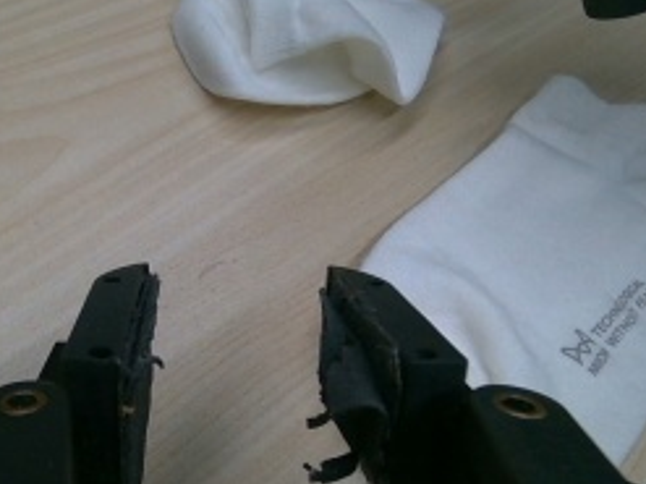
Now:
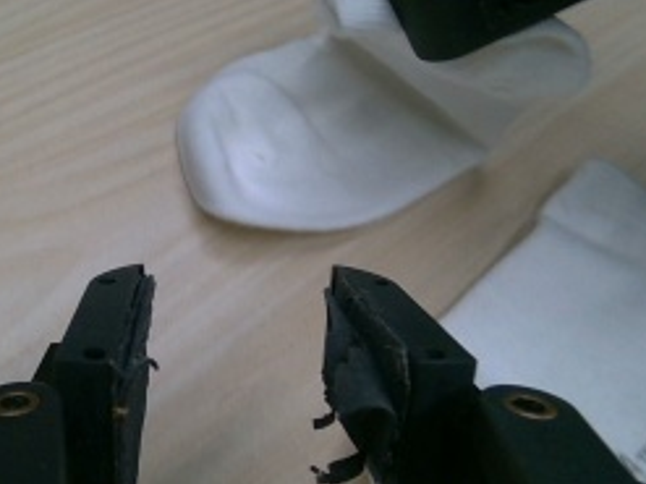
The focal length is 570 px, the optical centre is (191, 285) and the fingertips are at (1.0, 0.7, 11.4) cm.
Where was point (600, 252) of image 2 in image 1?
[562, 157]
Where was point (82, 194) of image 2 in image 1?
[75, 90]
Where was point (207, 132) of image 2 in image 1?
[210, 26]
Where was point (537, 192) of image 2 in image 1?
[507, 99]
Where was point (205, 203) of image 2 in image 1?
[215, 87]
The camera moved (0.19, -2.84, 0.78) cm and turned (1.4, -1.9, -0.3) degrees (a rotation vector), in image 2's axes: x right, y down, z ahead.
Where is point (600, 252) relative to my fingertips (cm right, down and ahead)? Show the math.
Same point in image 1: (562, 157)
Lens distortion: small
Without the rotation = (562, 157) rotated by (-1.4, 1.9, 0.3) degrees = (588, 171)
Disparity in y = 171 - 252 = -81 px
Pixels from centre = 171 - 285 = -114 px
Depth = (focal length · move down - pixels from centre · move ahead) / disparity = (570 · (-2.84) - (-114) · 0.78) / (-81) = (-1618.8 - (-88.92)) / (-81) = -1529.88 / (-81) = 18.9 cm
Right of the camera = (x - centre x) · depth / focal length = (600 - 191) · 18.9 / 570 = 13.6 cm
Down from the camera = (y - centre y) · depth / focal length = (252 - 285) · 18.9 / 570 = -1.1 cm
Offset = (right, down, depth) - fingertips = (13.6, -1.1, 18.9) - (1.0, 0.7, 11.4) = (12.6, -1.8, 7.5) cm
Would closing now pinch that exact spot? no
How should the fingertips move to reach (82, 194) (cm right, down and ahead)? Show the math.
Same point in image 1: (75, 90)
Lens distortion: small
Without the rotation = (75, 90) rotated by (-1.4, 1.9, 0.3) degrees = (96, 106)
Disparity in y = 106 - 194 = -88 px
Pixels from centre = 106 - 285 = -179 px
Depth = (focal length · move down - pixels from centre · move ahead) / disparity = (570 · (-2.84) - (-179) · 0.78) / (-88) = (-1618.8 - (-139.62)) / (-88) = -1479.18 / (-88) = 16.8 cm
Right of the camera = (x - centre x) · depth / focal length = (82 - 191) · 16.8 / 570 = -3.2 cm
Down from the camera = (y - centre y) · depth / focal length = (194 - 285) · 16.8 / 570 = -2.7 cm
Offset = (right, down, depth) - fingertips = (-3.2, -2.7, 16.8) - (1.0, 0.7, 11.4) = (-4.2, -3.4, 5.4) cm
Would closing now pinch that exact spot? no
